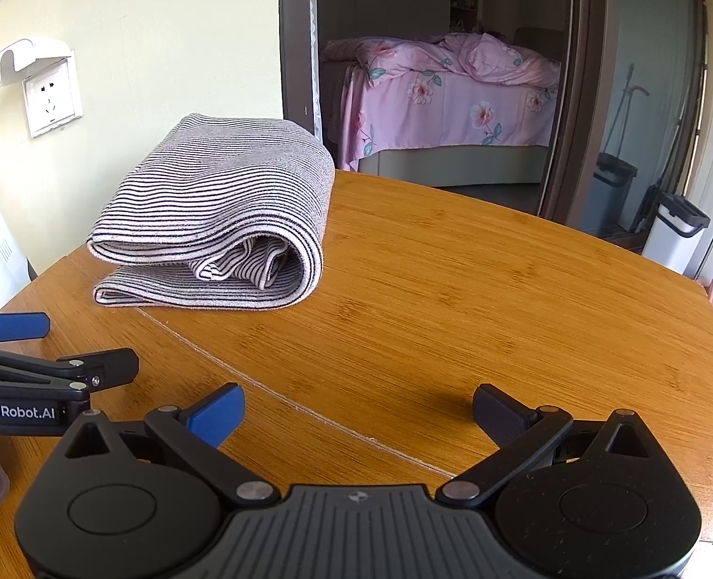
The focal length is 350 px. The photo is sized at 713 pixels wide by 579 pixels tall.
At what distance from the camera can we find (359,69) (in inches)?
42.20

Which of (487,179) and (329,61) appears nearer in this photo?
(329,61)

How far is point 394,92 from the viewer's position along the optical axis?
3.637 ft

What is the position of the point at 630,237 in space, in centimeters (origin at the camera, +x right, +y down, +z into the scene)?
(125.3, -25.3, 122.9)

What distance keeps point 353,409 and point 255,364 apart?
0.191 ft

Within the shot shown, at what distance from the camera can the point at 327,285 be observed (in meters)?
0.226

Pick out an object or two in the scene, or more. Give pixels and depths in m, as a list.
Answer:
- table (447, 293): 0.219 m
- pink floral bed (447, 96): 1.163 m

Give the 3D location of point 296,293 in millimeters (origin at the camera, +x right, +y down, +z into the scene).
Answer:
(-32, 2, 183)

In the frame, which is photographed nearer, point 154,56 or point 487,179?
point 154,56

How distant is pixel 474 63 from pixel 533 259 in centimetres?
120.8

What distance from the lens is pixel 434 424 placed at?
14.9 cm

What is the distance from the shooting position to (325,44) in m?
1.248

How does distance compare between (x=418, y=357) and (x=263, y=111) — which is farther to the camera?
(x=263, y=111)

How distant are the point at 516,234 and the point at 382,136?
107.3 centimetres

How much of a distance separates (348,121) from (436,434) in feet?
4.014

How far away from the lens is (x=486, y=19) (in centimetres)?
255.4

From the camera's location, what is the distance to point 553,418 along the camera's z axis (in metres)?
0.078

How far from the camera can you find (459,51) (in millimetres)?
1102
